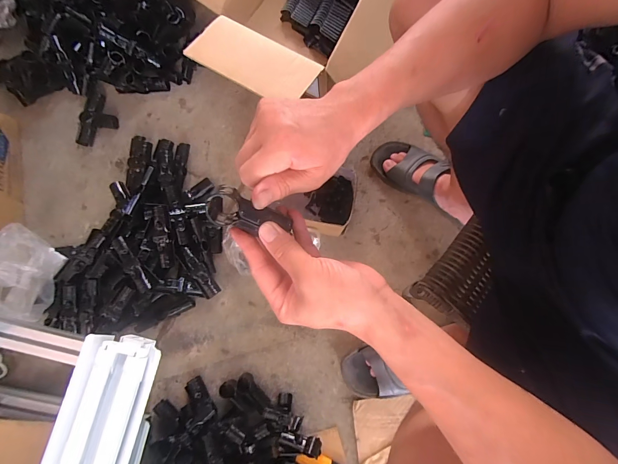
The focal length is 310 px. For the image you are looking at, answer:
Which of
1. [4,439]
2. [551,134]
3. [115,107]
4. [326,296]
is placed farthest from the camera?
[115,107]

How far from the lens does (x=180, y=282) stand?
690 millimetres

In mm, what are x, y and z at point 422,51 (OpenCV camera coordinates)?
(111, -176, 306)

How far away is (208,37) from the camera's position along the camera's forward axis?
64.8 cm

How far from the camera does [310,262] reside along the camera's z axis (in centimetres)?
26.7

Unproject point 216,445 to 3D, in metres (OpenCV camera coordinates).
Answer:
(-0.180, 0.418, 0.615)

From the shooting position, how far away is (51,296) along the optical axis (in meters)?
0.698

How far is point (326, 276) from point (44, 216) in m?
0.845

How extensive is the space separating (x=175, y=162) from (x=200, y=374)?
1.599 ft

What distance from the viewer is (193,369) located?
2.253ft

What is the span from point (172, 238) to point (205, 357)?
271 mm

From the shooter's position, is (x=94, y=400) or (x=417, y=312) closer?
(x=417, y=312)

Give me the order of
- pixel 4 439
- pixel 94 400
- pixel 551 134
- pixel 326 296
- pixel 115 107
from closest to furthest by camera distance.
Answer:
pixel 326 296, pixel 551 134, pixel 94 400, pixel 4 439, pixel 115 107

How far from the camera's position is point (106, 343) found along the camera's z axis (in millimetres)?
511

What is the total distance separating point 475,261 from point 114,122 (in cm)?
89.4

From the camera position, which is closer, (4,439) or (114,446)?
(114,446)

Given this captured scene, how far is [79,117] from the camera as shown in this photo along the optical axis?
0.810 m

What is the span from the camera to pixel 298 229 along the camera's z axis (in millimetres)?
321

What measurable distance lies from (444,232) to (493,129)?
1.179 ft

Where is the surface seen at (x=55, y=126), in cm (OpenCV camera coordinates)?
(-66.5, -27.8, 82.5)

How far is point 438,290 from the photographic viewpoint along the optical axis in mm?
500

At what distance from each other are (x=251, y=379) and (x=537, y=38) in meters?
0.706

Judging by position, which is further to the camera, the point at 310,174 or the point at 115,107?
the point at 115,107
